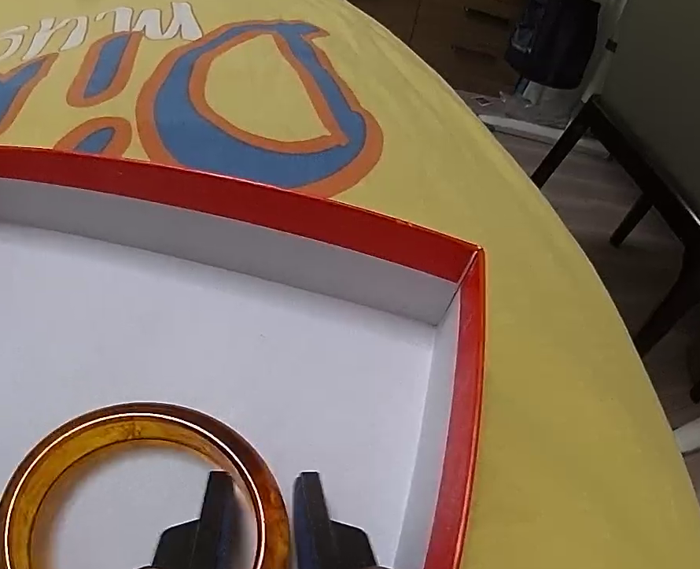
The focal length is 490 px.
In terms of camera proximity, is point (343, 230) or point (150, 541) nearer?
point (150, 541)

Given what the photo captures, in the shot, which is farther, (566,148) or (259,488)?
(566,148)

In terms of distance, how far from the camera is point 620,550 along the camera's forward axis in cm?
13.8

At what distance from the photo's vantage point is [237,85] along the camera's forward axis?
0.260 metres

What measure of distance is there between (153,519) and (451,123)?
288mm

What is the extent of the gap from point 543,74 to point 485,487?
1.499m

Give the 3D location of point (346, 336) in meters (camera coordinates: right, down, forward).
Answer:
(-0.001, 0.017, 0.157)

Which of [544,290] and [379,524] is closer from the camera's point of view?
[379,524]

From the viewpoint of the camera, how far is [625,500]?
0.153 meters

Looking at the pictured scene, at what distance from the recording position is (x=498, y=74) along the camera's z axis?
1.590 m

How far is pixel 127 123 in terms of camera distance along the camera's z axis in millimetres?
211

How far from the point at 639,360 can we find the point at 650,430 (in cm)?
4.9

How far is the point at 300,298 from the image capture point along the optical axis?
0.161m

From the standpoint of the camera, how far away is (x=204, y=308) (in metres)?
0.152

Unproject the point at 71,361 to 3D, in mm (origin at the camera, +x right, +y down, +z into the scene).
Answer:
(-86, 22, 132)

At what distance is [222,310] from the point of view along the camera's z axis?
0.153 meters

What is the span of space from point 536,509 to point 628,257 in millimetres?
1287

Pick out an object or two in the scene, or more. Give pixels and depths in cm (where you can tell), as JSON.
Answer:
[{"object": "white floor", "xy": [124, 314], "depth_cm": 14.6}, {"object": "amber bangle", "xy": [110, 440]}]
